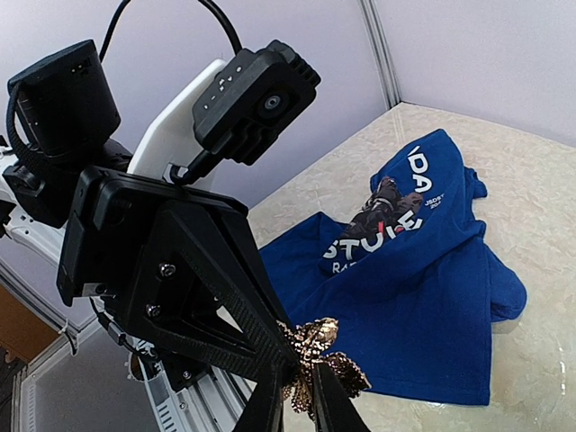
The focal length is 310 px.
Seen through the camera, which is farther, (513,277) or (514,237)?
(514,237)

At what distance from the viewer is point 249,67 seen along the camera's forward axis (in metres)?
0.104

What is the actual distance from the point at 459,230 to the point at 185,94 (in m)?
0.357

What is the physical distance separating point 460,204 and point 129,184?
15.65 inches

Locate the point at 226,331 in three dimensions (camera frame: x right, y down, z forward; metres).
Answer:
(-0.027, 0.049, 0.123)

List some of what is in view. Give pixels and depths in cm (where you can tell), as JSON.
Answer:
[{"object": "garment", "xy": [406, 297], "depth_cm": 35.9}, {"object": "brooch", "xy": [318, 358]}, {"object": "table", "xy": [541, 207], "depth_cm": 37.1}]

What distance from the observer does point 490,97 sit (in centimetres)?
55.2

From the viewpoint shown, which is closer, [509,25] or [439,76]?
[509,25]

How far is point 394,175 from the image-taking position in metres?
0.430

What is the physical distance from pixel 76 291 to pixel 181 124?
0.087 meters

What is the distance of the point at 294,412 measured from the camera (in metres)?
0.306

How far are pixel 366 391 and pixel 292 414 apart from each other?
0.296ft

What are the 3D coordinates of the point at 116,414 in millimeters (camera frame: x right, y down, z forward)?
(-278, 316, 365)

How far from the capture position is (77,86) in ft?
0.408

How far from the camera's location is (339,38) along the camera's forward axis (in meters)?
0.657

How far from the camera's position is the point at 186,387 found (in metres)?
0.371

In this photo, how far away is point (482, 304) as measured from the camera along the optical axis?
29.0 cm

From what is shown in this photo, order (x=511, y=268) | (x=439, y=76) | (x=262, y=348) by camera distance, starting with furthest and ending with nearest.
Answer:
(x=439, y=76) → (x=511, y=268) → (x=262, y=348)
